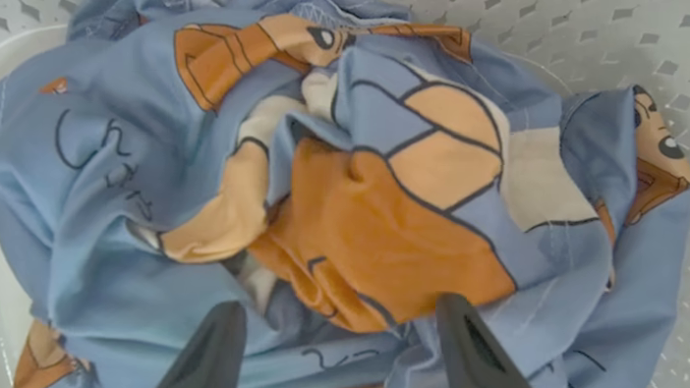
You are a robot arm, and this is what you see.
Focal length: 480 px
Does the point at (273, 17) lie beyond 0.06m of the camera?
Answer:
Yes
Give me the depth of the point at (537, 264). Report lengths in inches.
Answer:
4.2in
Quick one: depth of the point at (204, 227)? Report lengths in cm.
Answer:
10.7cm
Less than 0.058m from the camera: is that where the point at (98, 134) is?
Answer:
No
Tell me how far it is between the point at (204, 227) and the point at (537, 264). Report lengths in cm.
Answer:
7.5cm
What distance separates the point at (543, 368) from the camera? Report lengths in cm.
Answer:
10.4cm
